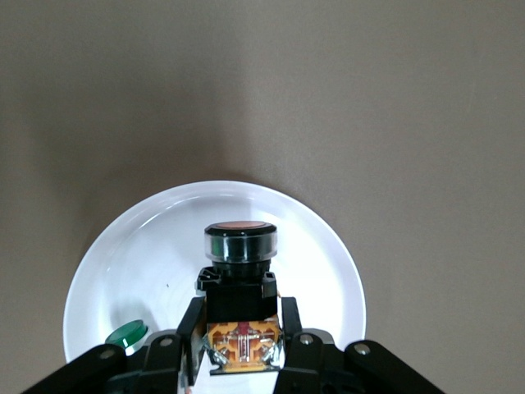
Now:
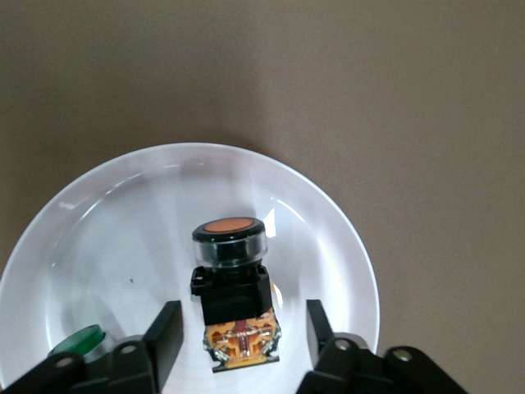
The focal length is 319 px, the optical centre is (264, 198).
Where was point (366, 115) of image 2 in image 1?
[360, 158]
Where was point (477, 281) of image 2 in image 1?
[449, 296]
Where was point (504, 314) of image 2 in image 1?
[471, 325]
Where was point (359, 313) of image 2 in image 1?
[349, 319]
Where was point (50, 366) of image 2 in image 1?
on the gripper
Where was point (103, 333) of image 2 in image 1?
[146, 327]
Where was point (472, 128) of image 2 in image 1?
[447, 171]
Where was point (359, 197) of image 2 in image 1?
[353, 224]
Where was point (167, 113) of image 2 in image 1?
[201, 153]
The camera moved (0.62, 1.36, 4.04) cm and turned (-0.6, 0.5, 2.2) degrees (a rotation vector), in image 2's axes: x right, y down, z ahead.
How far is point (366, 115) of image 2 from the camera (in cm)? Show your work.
Same point in image 1: (360, 158)
Lens distortion: small
Without the rotation = (360, 158) rotated by (0.6, -0.5, -2.2) degrees = (355, 151)
Disparity in y = 151 - 115 = 36 px
Pixels from centre = 151 - 198 = -47 px
Depth = (focal length × move down - pixels from centre × move ahead) / disparity = (319 × 1.36 - (-47) × 4.04) / 36 = (433.84 - (-189.88)) / 36 = 623.72 / 36 = 17.3 cm
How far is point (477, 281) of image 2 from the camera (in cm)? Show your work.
Same point in image 1: (449, 296)
Lens distortion: small
Without the rotation = (449, 296) rotated by (0.6, -0.5, -2.2) degrees = (448, 285)
Disparity in x = 448 - 477 = -29 px
Pixels from centre = 448 - 264 = 184 px
Depth = (focal length × move right - pixels from centre × move ahead) / disparity = (319 × 0.62 - 184 × 4.04) / (-29) = (197.78 - 743.36) / (-29) = -545.58 / (-29) = 18.8 cm
